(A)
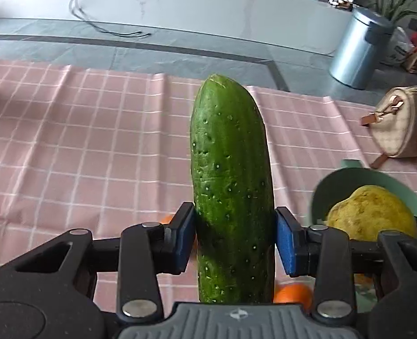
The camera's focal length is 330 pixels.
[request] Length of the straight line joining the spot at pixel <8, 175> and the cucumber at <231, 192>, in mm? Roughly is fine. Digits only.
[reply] 353
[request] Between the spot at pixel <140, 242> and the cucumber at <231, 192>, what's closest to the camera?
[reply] spot at pixel <140, 242>
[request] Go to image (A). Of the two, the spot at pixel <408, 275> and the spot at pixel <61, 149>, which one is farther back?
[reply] spot at pixel <61, 149>
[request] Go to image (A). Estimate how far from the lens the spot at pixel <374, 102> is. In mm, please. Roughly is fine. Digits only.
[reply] 1527
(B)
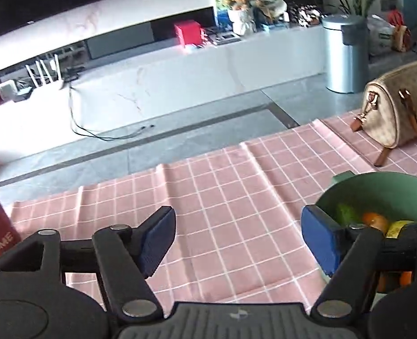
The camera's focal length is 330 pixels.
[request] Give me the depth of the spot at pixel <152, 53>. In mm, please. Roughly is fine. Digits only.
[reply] 1767
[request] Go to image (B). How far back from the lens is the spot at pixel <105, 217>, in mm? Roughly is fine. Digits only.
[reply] 556
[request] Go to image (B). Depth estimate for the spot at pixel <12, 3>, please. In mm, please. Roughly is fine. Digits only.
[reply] 1374
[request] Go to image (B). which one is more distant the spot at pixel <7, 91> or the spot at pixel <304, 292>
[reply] spot at pixel <7, 91>
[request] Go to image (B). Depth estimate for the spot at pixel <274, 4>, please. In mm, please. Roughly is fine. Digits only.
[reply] 1739
